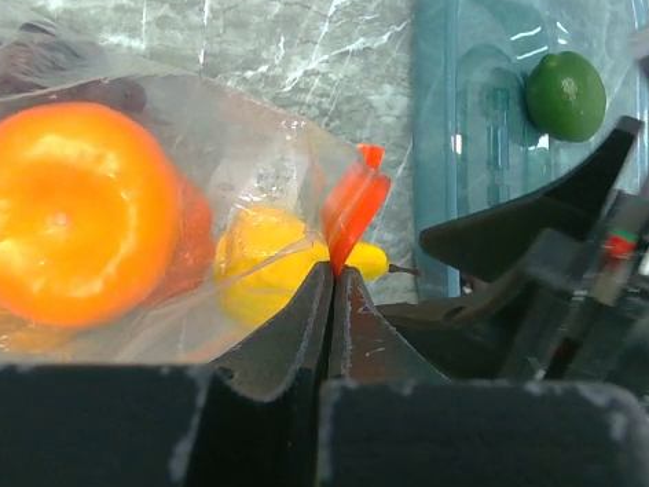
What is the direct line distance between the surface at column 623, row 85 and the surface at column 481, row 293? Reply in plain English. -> roughly 0.530 m
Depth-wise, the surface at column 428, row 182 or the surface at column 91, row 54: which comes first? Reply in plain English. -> Closer: the surface at column 91, row 54
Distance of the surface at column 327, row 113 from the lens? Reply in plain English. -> It's 0.382 m away.
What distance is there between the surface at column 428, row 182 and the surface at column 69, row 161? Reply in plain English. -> Close to 0.280 m.
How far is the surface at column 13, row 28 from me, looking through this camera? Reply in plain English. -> Maybe 0.284 m.
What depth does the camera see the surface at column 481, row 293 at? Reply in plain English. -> 0.169 m from the camera.
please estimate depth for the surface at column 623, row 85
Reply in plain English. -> Looks like 0.571 m.
